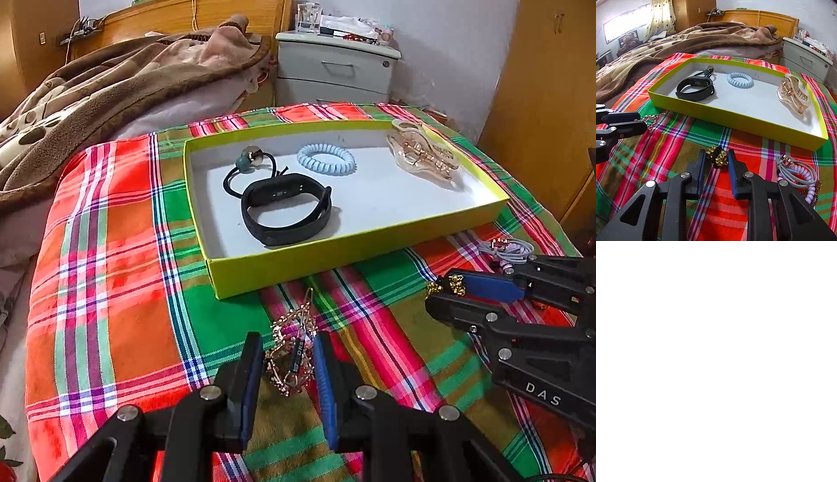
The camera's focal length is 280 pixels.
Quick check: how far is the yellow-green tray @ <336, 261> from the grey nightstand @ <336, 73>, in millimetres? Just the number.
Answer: 853
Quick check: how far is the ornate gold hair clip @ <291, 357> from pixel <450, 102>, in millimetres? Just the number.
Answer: 1485
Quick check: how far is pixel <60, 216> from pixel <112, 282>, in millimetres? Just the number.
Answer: 121
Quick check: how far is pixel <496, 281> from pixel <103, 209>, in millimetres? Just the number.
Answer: 300
